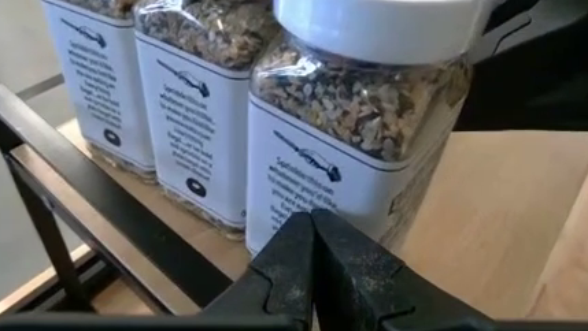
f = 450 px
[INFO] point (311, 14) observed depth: 8 centimeters
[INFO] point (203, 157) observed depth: 14 centimeters
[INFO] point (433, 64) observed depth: 9 centimeters
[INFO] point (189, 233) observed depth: 16 centimeters
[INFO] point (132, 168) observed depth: 18 centimeters
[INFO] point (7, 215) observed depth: 130 centimeters
